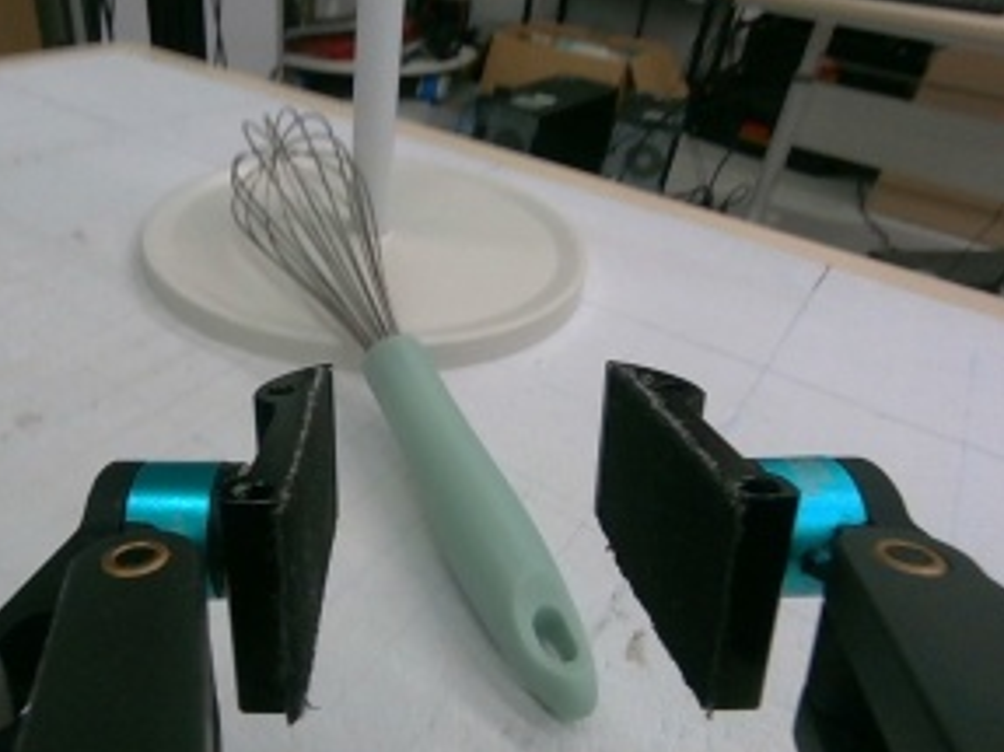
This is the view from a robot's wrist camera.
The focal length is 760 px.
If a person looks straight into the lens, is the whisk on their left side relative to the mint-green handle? no
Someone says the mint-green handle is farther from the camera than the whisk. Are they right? no
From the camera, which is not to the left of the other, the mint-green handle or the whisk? the mint-green handle
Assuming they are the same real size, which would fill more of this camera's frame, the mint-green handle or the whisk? the mint-green handle
